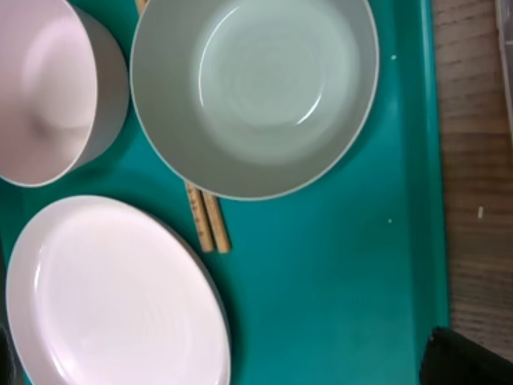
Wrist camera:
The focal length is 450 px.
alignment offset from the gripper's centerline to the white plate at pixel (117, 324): Left 3in, then down 6in.
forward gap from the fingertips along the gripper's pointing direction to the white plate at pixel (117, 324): 7in.
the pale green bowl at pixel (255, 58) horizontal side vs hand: Right.
